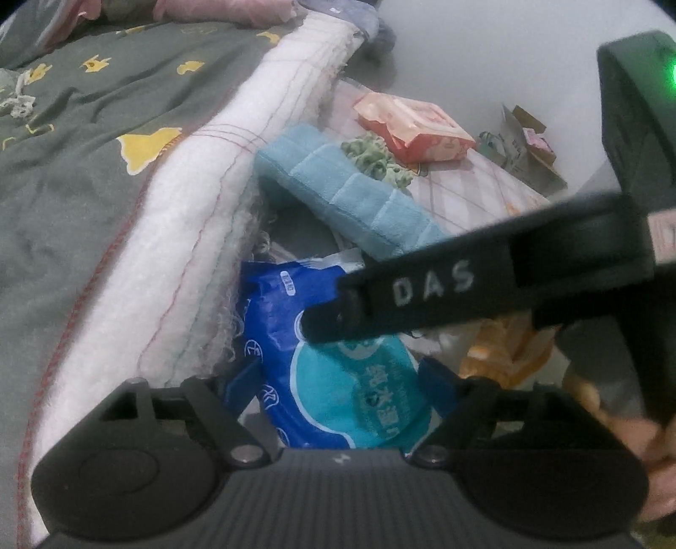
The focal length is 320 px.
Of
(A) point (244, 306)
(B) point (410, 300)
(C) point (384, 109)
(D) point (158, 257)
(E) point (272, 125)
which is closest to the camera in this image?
(B) point (410, 300)

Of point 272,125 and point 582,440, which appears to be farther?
point 272,125

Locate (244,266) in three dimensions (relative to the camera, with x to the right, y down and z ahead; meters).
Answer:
(-0.055, -0.011, 0.172)

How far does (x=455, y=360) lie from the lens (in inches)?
8.63

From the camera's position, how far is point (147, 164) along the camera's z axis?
0.476 ft

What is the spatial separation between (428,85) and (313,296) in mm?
1903

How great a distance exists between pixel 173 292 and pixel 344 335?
0.075 m

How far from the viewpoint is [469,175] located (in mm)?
459

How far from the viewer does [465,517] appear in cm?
3.9

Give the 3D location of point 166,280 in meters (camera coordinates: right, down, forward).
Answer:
(-0.075, -0.003, 0.120)

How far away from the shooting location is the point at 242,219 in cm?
17.5

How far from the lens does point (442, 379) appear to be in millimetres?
110

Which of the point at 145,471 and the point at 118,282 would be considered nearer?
the point at 145,471

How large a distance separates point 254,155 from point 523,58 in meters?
1.968

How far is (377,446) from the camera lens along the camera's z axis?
0.464ft

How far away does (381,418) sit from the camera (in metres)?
0.147

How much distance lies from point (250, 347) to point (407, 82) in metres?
1.926

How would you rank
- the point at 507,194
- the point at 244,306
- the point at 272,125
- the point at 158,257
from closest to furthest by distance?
1. the point at 158,257
2. the point at 244,306
3. the point at 272,125
4. the point at 507,194

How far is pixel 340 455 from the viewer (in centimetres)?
6.0

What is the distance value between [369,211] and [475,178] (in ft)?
1.218

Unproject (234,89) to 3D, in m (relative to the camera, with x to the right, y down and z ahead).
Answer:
(-0.102, -0.188, 0.245)

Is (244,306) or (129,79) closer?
(244,306)

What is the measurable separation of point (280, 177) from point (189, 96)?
0.480ft
